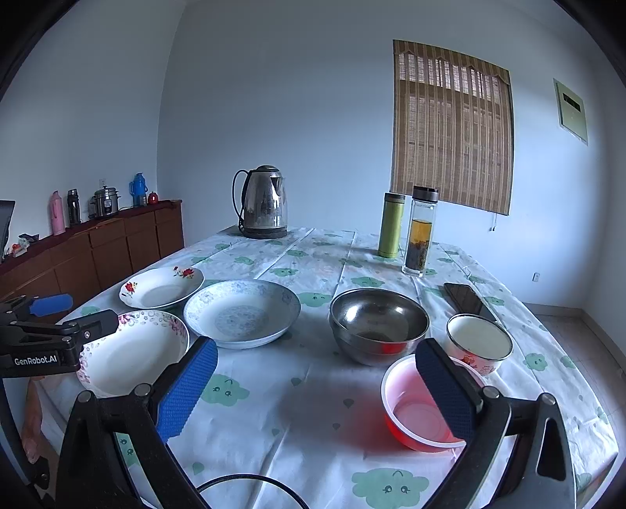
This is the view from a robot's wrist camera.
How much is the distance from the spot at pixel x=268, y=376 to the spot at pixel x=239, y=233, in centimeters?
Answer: I'd say 68.8 cm.
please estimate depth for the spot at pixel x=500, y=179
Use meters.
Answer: Its depth is about 1.544 m.
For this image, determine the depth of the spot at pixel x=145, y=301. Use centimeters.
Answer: It's about 36.4 cm away.
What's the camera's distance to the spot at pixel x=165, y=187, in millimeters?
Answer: 2283 mm.
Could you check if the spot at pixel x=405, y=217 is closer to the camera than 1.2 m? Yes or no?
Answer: no
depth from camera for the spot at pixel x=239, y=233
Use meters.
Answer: It's 0.852 m away.
